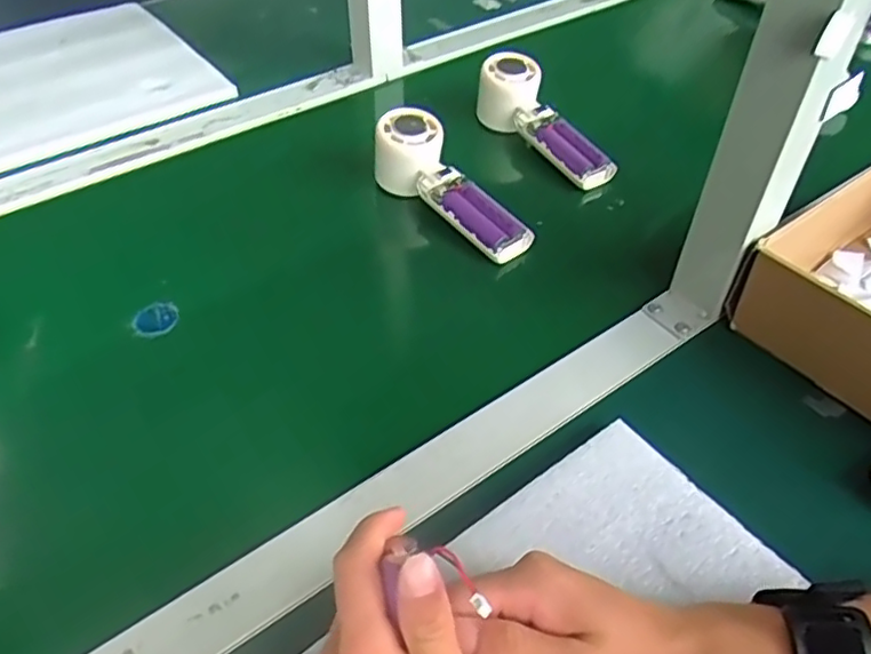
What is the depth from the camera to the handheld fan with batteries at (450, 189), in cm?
58.2
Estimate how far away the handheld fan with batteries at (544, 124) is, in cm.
66.2
